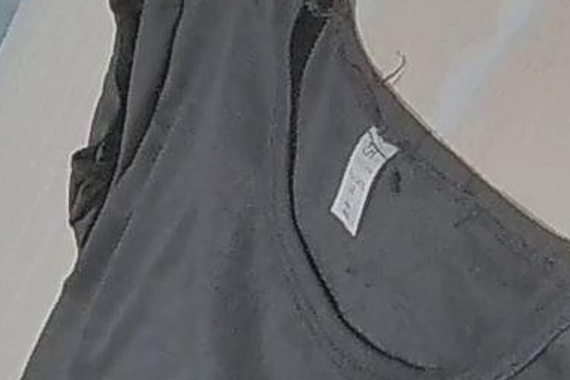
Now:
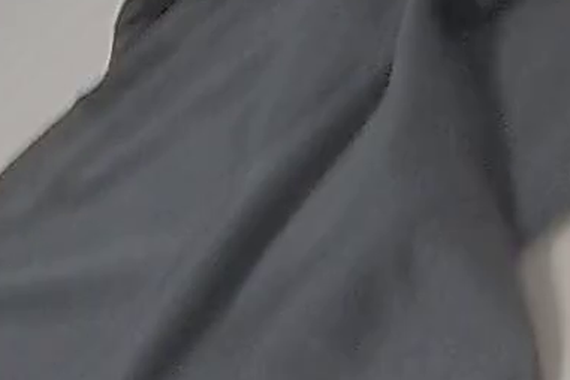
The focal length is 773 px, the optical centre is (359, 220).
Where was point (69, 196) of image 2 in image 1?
[89, 373]
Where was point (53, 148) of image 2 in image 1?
[61, 337]
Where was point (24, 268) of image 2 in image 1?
out of view
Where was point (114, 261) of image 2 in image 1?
out of view
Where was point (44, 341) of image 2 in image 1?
out of view
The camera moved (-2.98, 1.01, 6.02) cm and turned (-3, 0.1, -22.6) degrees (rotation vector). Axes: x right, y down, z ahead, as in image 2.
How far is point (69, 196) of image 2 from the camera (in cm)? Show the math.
Match in image 1: (89, 373)
Lens distortion: too large to triangulate
Depth ≈ 33.7 cm
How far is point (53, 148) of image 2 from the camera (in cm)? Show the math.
Match in image 1: (61, 337)
Lens distortion: too large to triangulate
Depth ≈ 38.6 cm
